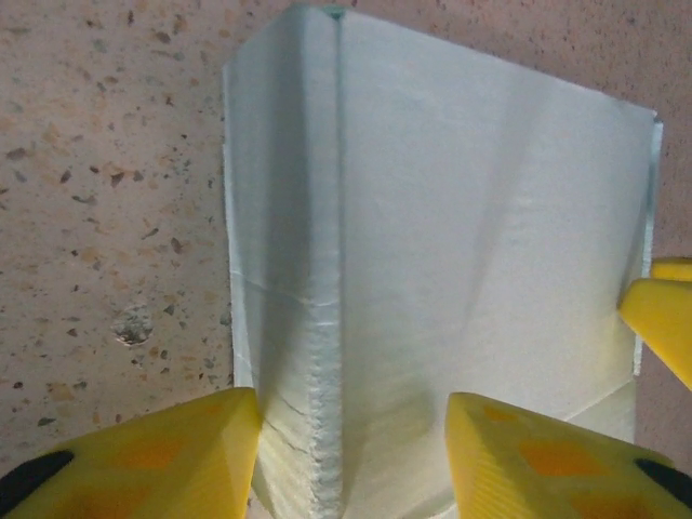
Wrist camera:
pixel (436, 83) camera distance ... 8.2 cm.
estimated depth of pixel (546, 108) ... 10.8 cm.
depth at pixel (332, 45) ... 6.8 cm.
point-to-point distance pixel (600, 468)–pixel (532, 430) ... 1.2 cm.
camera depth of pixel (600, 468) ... 6.1 cm.
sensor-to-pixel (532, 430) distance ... 7.1 cm.
